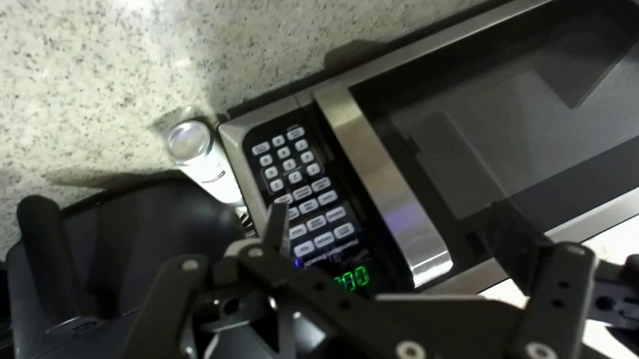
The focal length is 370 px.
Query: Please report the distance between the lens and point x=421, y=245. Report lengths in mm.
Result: 286 mm
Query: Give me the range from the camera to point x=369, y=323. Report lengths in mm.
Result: 77 mm
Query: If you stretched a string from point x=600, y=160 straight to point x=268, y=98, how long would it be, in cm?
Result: 32.9 cm
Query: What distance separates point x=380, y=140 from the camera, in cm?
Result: 35.2 cm
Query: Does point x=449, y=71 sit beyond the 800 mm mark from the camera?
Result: no
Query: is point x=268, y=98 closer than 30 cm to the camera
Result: no
